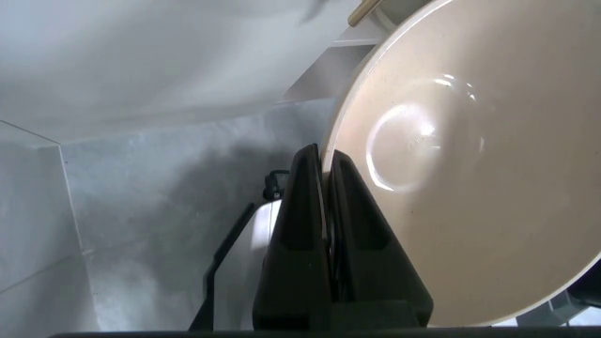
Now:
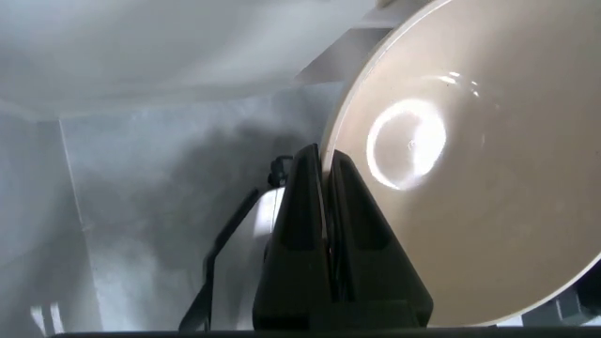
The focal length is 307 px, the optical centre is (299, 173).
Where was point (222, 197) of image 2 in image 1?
[219, 216]
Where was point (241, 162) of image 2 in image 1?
[237, 181]
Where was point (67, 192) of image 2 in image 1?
[66, 217]
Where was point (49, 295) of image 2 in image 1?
[51, 321]
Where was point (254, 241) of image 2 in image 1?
[251, 255]
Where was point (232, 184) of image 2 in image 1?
[228, 202]
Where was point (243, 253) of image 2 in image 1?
[242, 268]
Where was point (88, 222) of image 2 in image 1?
[88, 246]
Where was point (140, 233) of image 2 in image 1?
[139, 255]
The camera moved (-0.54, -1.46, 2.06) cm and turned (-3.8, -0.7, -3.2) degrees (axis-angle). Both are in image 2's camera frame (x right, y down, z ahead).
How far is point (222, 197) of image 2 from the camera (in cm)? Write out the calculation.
Same point in image 1: (219, 216)
Lens distortion: small
Corrected for the turn = (219, 216) rotated by (3.8, 0.7, 3.2) degrees = (222, 191)
Shift in y = 191 - 197 = -6 px, too small to triangulate
Depth by eye ≈ 71.0 cm
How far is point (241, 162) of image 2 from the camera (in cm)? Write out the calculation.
Same point in image 1: (237, 181)
Lens distortion: small
Corrected for the turn = (237, 181) rotated by (3.8, 0.7, 3.2) degrees = (241, 157)
Shift in y = 157 - 162 = -5 px, too small to triangulate
Depth by eye ≈ 71.9 cm
